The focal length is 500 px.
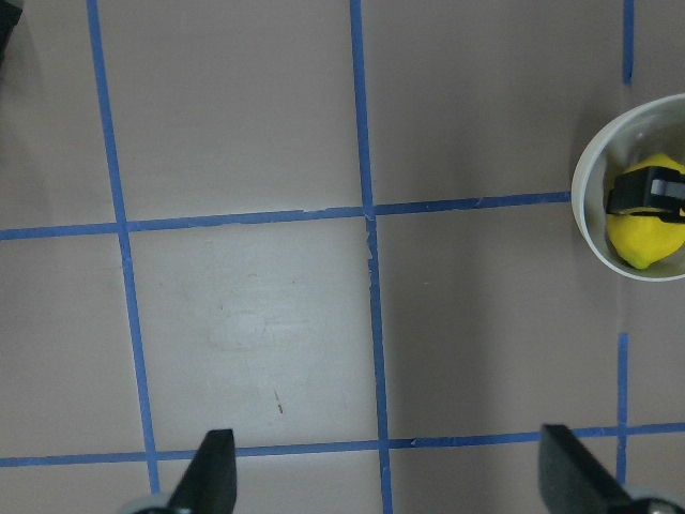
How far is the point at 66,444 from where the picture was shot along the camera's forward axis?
51.5cm

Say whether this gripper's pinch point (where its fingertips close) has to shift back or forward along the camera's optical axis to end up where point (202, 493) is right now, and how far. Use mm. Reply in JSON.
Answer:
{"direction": "back", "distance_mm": 45}

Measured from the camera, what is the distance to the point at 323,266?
0.482 meters

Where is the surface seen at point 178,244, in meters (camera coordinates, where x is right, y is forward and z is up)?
(-0.162, 0.482, 0.014)

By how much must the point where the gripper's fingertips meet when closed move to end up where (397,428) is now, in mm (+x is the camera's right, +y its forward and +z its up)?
(41, 345, -115)

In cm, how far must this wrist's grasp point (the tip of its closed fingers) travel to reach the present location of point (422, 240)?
33.0

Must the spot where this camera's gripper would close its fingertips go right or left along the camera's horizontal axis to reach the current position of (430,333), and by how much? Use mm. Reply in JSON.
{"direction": "right", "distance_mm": 72}

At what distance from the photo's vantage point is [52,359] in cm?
50.2

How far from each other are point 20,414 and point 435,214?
0.469m

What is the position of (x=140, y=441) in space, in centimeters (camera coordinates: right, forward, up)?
(-21.2, 51.3, -18.9)

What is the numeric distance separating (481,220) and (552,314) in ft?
0.385

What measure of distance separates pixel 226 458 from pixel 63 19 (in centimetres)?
47.7

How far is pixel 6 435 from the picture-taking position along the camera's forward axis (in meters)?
0.515

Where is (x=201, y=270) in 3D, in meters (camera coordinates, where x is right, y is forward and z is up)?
(-0.140, 0.485, -0.011)

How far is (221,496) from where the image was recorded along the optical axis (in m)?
0.130

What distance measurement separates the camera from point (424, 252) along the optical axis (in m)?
0.478

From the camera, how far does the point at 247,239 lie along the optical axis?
48.0 centimetres

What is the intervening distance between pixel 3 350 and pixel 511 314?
0.510m

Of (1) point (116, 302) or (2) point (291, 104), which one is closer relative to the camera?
(2) point (291, 104)

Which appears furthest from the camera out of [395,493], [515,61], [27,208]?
[395,493]

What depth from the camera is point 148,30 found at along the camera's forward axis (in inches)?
17.85

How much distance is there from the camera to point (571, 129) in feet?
1.502

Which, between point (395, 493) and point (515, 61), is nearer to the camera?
point (515, 61)

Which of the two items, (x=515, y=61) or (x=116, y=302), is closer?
(x=515, y=61)

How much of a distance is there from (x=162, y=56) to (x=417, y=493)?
1.633ft

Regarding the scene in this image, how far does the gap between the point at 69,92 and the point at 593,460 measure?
0.510 m

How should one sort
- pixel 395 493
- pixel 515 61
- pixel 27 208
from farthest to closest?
pixel 395 493 → pixel 27 208 → pixel 515 61
